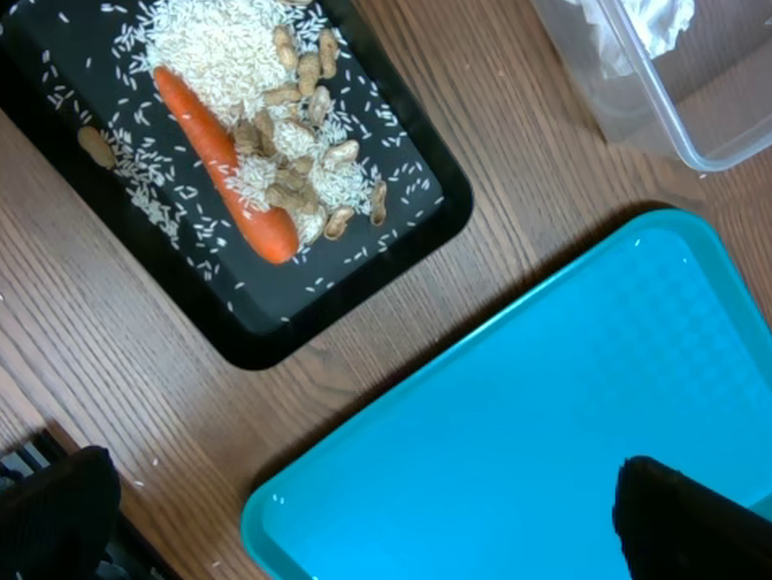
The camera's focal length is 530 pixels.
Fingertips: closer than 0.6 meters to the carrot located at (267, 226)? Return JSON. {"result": true}
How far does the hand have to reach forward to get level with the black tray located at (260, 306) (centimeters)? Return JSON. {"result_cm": 25.0}
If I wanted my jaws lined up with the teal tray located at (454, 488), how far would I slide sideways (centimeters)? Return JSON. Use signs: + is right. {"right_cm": 6.8}
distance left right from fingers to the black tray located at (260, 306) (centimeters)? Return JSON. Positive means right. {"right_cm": -7.4}
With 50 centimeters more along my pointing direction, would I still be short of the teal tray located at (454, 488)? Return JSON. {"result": false}
